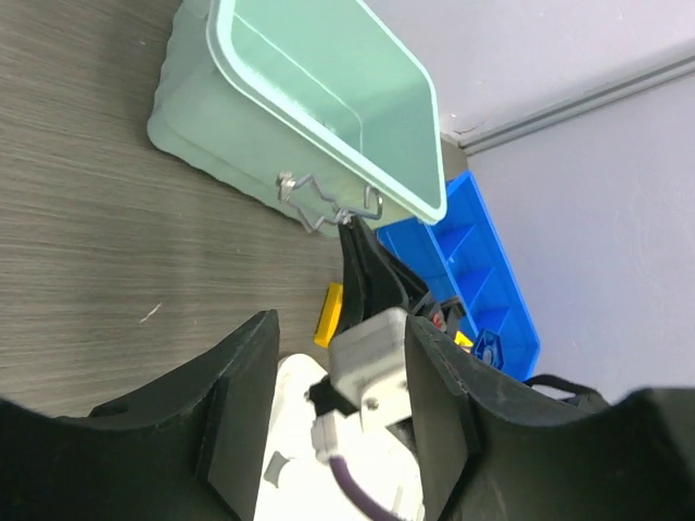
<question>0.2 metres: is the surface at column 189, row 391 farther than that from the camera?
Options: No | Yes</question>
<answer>No</answer>
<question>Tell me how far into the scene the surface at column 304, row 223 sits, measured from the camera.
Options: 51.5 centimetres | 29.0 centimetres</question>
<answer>51.5 centimetres</answer>
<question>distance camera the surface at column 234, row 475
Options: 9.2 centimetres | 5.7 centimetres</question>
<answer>9.2 centimetres</answer>
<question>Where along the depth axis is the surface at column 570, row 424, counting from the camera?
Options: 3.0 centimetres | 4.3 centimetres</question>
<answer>4.3 centimetres</answer>
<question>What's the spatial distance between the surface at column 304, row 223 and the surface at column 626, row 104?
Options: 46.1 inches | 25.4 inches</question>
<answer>25.4 inches</answer>
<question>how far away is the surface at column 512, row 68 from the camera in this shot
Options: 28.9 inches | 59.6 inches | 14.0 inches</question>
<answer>28.9 inches</answer>
